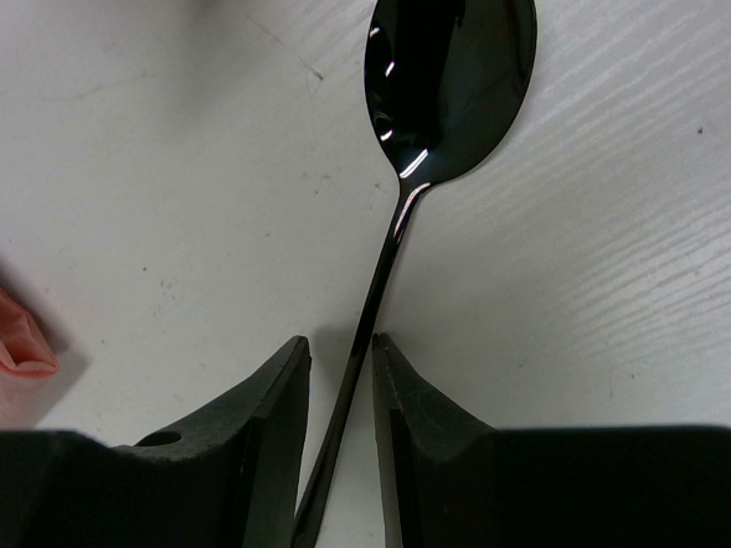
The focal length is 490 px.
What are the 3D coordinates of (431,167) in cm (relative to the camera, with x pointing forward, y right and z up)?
(12.9, 1.7, 2.8)

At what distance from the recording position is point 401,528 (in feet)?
0.210

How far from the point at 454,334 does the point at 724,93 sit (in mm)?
87

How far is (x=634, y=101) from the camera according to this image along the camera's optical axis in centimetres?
11.6

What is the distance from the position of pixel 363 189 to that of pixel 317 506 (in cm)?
12.2

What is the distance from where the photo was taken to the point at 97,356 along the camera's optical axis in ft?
0.619

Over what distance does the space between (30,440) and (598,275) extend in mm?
130

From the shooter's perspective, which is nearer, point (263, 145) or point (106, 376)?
point (263, 145)

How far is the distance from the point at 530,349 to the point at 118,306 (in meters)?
0.143

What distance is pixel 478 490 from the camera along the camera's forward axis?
0.120ft

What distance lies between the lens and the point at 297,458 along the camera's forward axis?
0.123 metres

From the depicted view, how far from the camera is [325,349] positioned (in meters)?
0.160

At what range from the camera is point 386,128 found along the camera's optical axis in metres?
0.129

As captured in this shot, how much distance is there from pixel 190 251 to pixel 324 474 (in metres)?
0.092

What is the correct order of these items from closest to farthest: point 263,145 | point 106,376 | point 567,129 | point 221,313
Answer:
point 567,129, point 263,145, point 221,313, point 106,376

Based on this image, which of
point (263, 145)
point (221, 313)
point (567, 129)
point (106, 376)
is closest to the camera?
point (567, 129)

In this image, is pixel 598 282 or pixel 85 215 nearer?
pixel 598 282

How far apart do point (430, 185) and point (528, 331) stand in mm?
51

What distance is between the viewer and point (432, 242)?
0.457 ft

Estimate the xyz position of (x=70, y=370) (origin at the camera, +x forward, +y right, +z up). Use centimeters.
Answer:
(19.5, -12.0, -3.9)

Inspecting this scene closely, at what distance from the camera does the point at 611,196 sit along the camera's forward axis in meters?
0.124

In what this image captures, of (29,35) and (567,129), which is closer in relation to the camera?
(567,129)

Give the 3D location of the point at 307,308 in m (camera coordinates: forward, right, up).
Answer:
(0.157, -0.019, -0.011)
